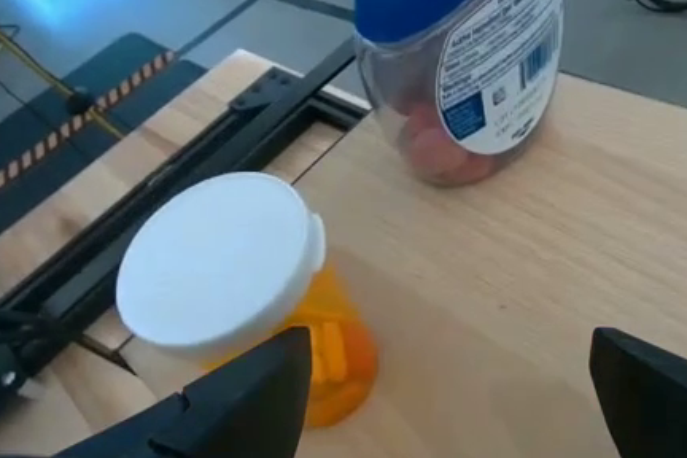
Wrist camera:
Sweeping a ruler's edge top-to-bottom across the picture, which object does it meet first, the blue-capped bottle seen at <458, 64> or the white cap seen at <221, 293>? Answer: The blue-capped bottle
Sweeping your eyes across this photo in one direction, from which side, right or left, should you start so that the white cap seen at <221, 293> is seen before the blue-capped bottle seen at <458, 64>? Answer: Left
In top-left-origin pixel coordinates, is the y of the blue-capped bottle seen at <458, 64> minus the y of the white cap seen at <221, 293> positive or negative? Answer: Negative
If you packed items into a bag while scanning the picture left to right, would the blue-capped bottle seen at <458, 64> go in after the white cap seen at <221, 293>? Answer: Yes
